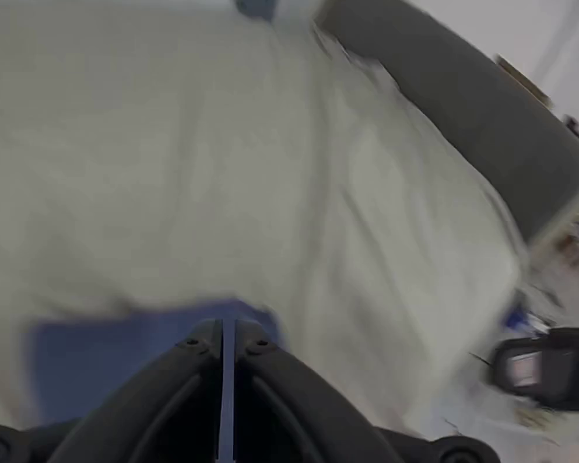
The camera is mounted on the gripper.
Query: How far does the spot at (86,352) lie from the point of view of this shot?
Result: It's roughly 23.4 cm from the lens.
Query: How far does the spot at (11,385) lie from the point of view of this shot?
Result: It's roughly 18.5 cm from the lens.
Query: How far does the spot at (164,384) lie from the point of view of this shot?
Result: It's roughly 7.2 cm from the lens.
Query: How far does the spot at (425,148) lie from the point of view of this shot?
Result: It's roughly 80.3 cm from the lens.
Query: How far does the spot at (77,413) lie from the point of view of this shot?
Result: It's roughly 20.3 cm from the lens.
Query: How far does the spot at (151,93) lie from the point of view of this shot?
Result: It's roughly 47.2 cm from the lens.
